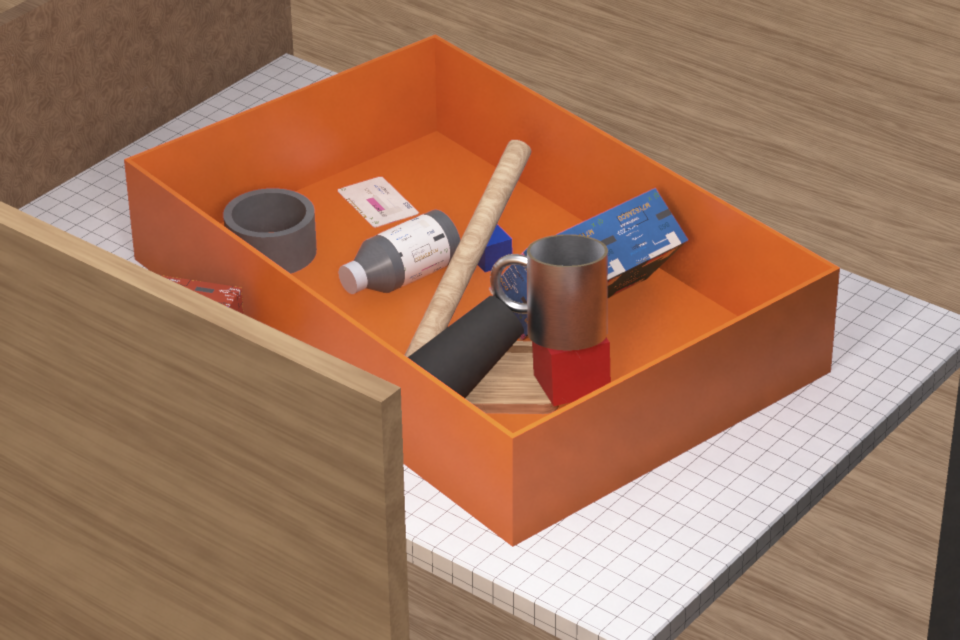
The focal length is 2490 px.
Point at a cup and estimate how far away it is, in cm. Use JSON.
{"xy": [470, 346], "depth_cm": 226.8}
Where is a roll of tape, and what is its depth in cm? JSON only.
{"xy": [279, 220], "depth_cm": 258.6}
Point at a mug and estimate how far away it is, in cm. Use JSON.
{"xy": [561, 291], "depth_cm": 225.4}
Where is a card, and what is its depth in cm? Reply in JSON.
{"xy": [378, 201], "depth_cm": 264.0}
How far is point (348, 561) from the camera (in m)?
1.702
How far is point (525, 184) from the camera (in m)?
2.664
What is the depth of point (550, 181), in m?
2.625
